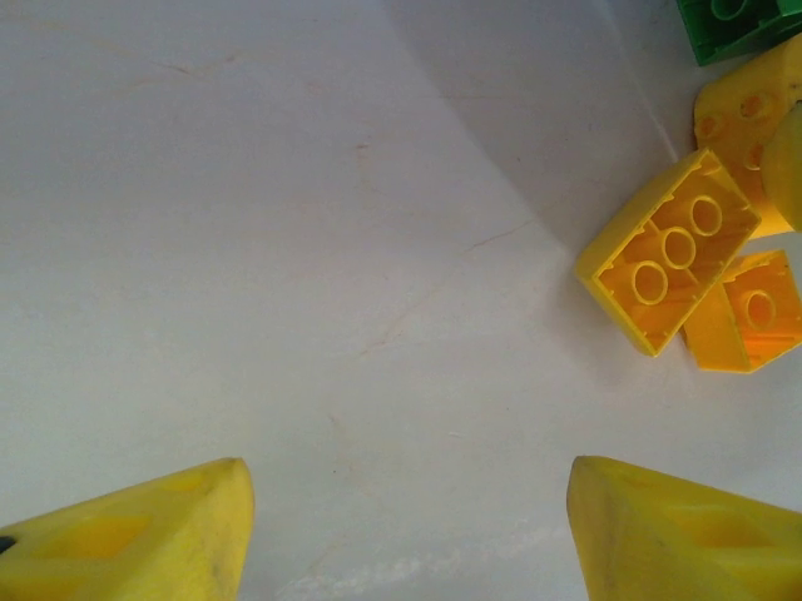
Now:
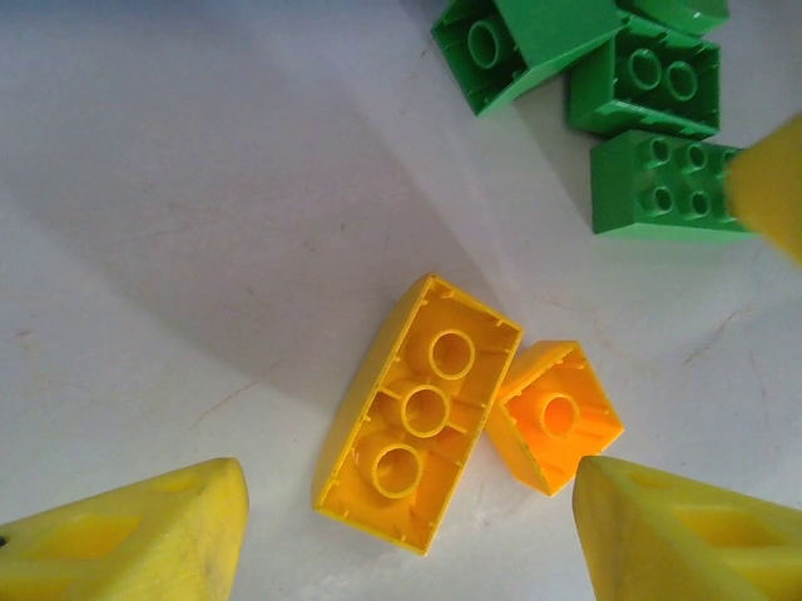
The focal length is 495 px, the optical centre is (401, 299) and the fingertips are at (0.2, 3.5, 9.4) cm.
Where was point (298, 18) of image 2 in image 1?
out of view
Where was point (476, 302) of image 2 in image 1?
[734, 182]
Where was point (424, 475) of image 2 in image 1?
[665, 298]
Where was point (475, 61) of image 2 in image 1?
[717, 13]
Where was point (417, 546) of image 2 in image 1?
[653, 345]
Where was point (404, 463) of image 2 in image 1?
[653, 281]
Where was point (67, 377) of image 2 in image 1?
[386, 186]
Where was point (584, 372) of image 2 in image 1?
[784, 279]
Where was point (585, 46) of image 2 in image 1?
out of view
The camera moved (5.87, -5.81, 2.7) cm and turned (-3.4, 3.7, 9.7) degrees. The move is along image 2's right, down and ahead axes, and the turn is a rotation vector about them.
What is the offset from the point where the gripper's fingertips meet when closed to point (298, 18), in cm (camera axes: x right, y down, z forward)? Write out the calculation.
Same point in image 1: out of view, so can't triangulate
Depth ≈ 14.2 cm
Right of the camera = (x - centre x) × depth / focal length = (298 - 401) × 14.2 / 495 = -3.0 cm
Down from the camera = (y - centre y) × depth / focal length = (18 - 299) × 14.2 / 495 = -8.1 cm
Offset = (right, down, depth) - fingertips = (-3.0, -8.1, 14.2) - (0.2, 3.5, 9.4) = (-3.2, -11.6, 4.8) cm
Between the fingers? no
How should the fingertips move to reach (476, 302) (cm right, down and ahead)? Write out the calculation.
Same point in image 1: (734, 182)
Lens distortion: small
Corrected for the turn = (734, 182) rotated by (3.4, -3.7, -9.7) degrees = (669, 105)
Shift in y = 105 - 302 = -197 px
Pixels from centre = 105 - 299 = -194 px
Depth = (focal length × move down - pixels from centre × move ahead) / shift = (495 × (-5.81) - (-194) × 2.7) / (-197) = (-2875.95 - (-523.8)) / (-197) = -2352.15 / (-197) = 11.9 cm
Right of the camera = (x - centre x) × depth / focal length = (476 - 401) × 11.9 / 495 = 1.8 cm
Down from the camera = (y - centre y) × depth / focal length = (302 - 299) × 11.9 / 495 = 0.1 cm
Offset = (right, down, depth) - fingertips = (1.8, 0.1, 11.9) - (0.2, 3.5, 9.4) = (1.6, -3.4, 2.5) cm
Between the fingers? no
